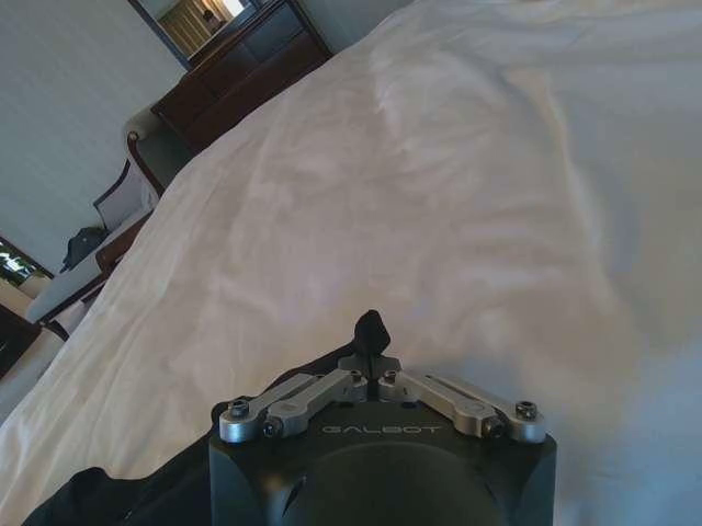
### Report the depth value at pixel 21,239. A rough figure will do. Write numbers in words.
Three hundred seventy-eight centimetres

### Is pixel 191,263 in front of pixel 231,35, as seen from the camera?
Yes

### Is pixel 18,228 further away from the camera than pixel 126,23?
Yes

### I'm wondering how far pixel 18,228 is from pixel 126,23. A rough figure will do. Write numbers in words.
Two hundred seven centimetres

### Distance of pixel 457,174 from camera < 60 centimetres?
Yes

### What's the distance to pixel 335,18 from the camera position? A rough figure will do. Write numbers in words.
Two hundred ninety-six centimetres

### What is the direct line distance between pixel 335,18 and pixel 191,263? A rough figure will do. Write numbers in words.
Two hundred ninety centimetres

